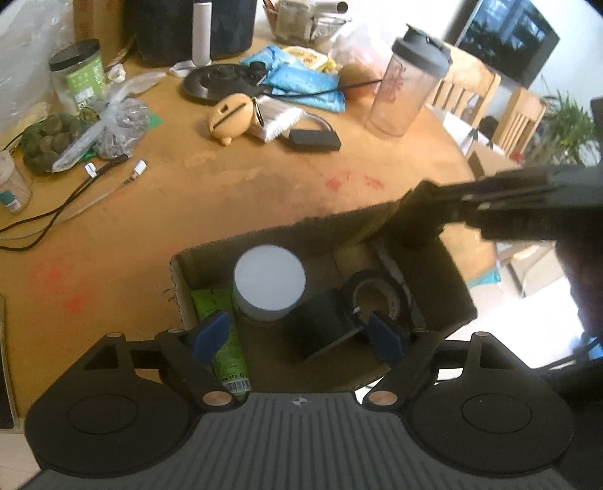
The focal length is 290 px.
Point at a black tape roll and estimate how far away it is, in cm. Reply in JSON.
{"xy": [373, 298], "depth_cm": 26.2}
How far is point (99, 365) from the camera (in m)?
0.075
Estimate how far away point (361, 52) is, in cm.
42.9
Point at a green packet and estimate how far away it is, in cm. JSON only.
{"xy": [235, 358], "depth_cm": 21.0}
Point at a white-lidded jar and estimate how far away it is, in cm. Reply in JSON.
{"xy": [270, 283], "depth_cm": 19.3}
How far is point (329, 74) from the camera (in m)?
0.402
